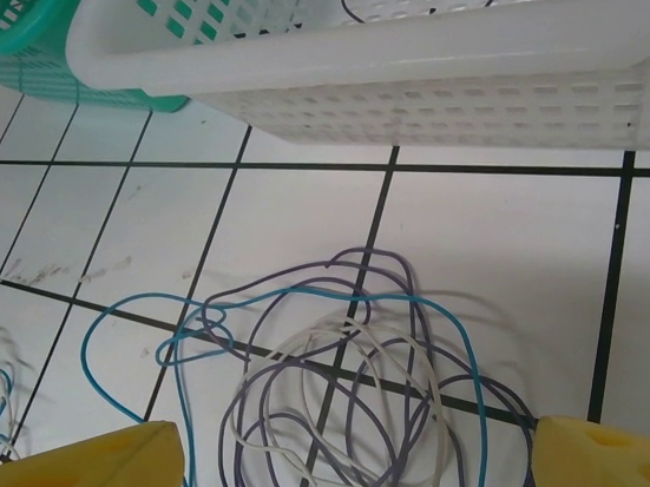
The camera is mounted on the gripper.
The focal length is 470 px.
Is the teal basket at <20, 21> beyond where the jaws end up after a 30 cm advance along their pointing direction? Yes or no?
No.

Does the TCP fall short of the white basket at <612, 66> after 2 cm along its heading? Yes or no?
Yes.

Operator check: the teal basket at <20, 21> left or right of TCP?
It's left for the teal basket at <20, 21>.

In the picture from the camera on the wrist, what's the up/down difference between the teal basket at <20, 21> and the gripper's direction line?
8.0 cm up in the wrist view.

